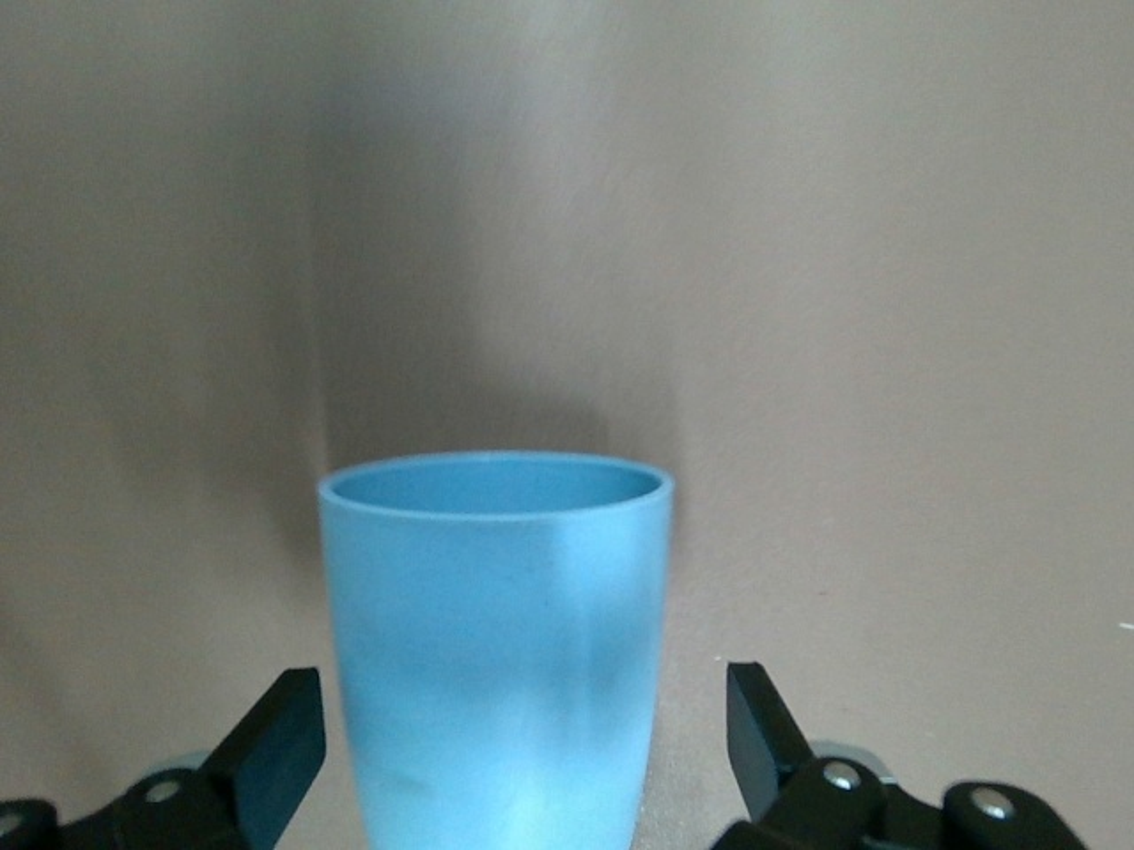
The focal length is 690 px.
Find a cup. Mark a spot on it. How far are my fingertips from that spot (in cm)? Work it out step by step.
Where the fingertips would meet: at (526, 677), depth ≈ 16.4 cm
Cup: at (498, 576), depth ≈ 13.7 cm
Forward = object depth − fingertip depth = 13.7 − 16.4 = -2.7 cm
Right of the fingertips ≈ -0.4 cm
Down from the fingertips ≈ -3.0 cm
Total distance = √(forward² + right² + down²) = √((-2.7)² + (-0.4)² + (-3.0)²) = 4.1 cm
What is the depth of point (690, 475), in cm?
20.2
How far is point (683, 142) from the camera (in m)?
0.202
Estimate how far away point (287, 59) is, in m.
0.187
